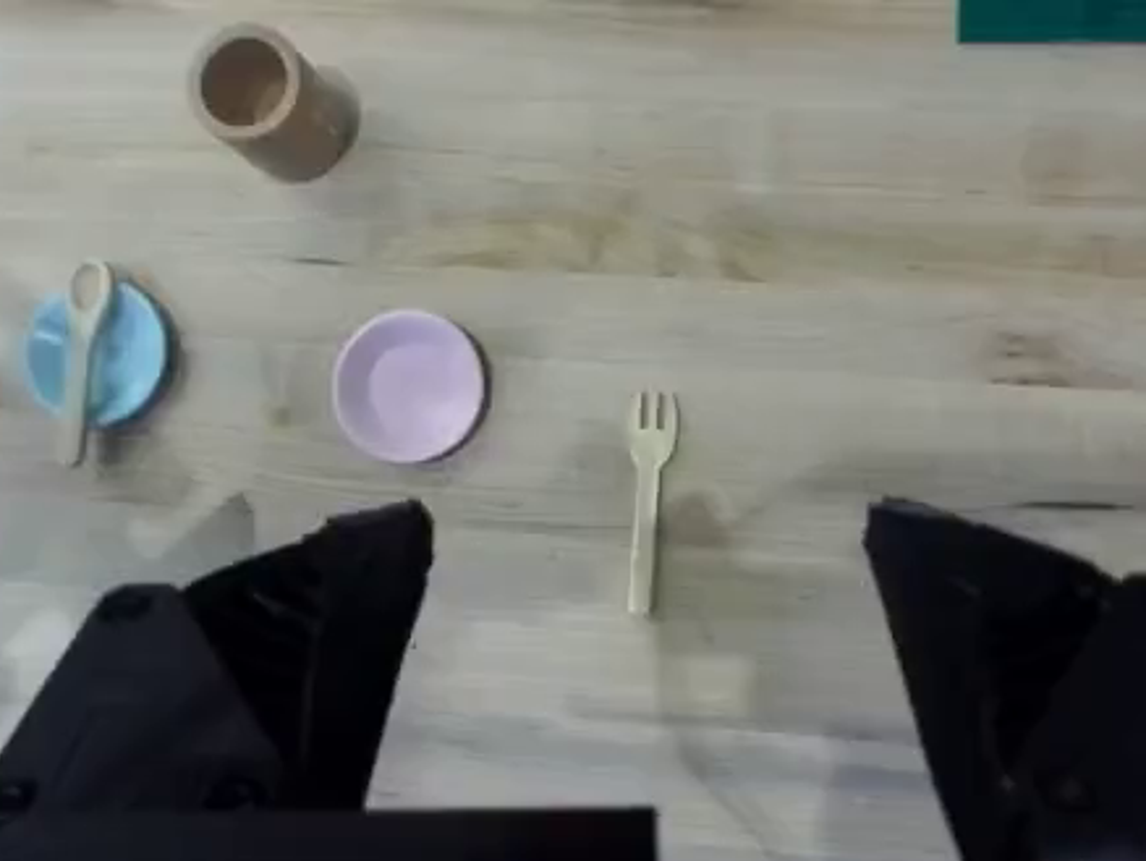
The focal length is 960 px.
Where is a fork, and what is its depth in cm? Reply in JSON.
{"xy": [650, 430], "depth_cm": 48.7}
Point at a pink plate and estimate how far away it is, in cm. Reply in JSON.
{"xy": [406, 367], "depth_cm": 49.7}
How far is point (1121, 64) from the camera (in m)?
0.481
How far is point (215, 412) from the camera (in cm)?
51.0
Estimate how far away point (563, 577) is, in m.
0.487
